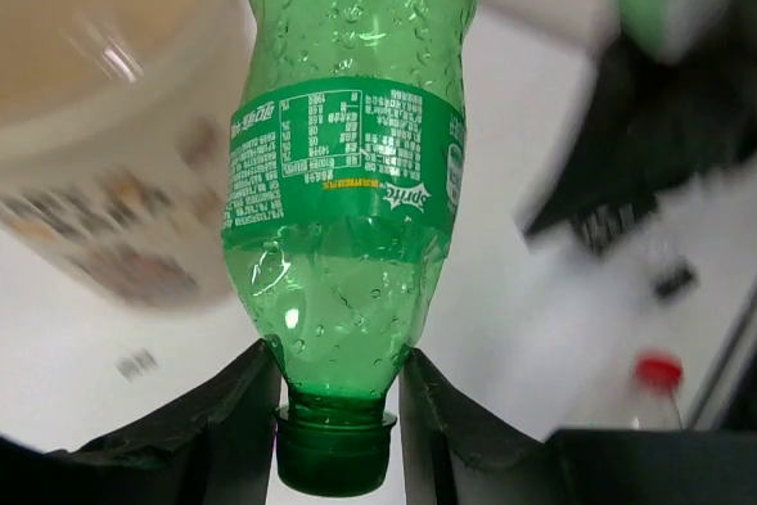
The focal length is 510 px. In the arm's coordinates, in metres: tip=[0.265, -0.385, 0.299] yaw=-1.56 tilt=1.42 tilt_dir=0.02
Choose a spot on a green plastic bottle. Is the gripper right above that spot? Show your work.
Green plastic bottle: pixel (347, 194)
Going straight down, the gripper lands at: (339, 356)
Offset right in the picture ≈ 0.005 m
Offset up in the picture ≈ 0.012 m
Picture right, in the arm's axes = (cos(yaw), sin(yaw)) = (cos(-1.56), sin(-1.56)) = (0.011, -1.000)
Picture up, in the arm's axes = (-sin(yaw), cos(yaw)) = (1.000, 0.011)
Move = offset right × picture right + offset up × picture up = 0.005 × (0.011, -1.000) + 0.012 × (1.000, 0.011) = (0.012, -0.005) m
Target = tip + move = (0.265, -0.385) + (0.012, -0.005) = (0.277, -0.390) m
Length of the move = √(0.012² + (-0.005)²) = 0.013 m
Lined up (within 0.02 m)? 0.013 < 0.02, so yes
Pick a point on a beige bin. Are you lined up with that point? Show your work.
Beige bin: pixel (66, 141)
Going straight down, the gripper lands at: (339, 356)
Offset right in the picture ≈ -0.139 m
Offset up in the picture ≈ 0.126 m
Picture right, in the arm's axes = (cos(yaw), sin(yaw)) = (cos(-1.56), sin(-1.56)) = (0.011, -1.000)
Picture up, in the arm's axes = (-sin(yaw), cos(yaw)) = (1.000, 0.011)
Move = offset right × picture right + offset up × picture up = -0.139 × (0.011, -1.000) + 0.126 × (1.000, 0.011) = (0.124, 0.140) m
Target = tip + move = (0.265, -0.385) + (0.124, 0.140) = (0.389, -0.245) m
Length of the move = √(0.124² + 0.140²) = 0.187 m
Lined up (within 0.02 m)? 0.187 ≥ 0.02, so no
